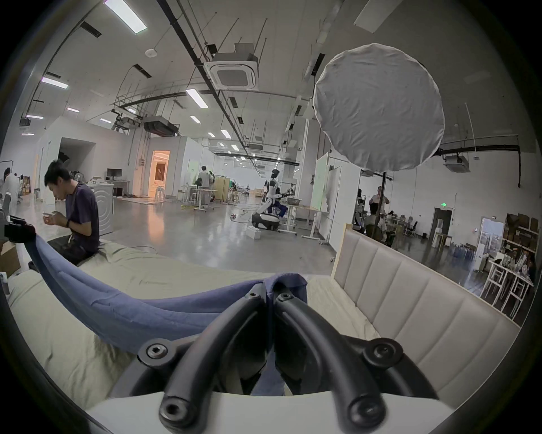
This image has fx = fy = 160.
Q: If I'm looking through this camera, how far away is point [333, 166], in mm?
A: 3903 mm
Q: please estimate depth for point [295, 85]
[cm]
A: 423.9 cm
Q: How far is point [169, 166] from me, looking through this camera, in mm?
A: 5961 mm
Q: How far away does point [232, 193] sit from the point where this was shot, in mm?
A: 6574 mm
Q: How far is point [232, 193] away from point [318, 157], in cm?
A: 374.6 cm
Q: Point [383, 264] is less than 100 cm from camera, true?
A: yes
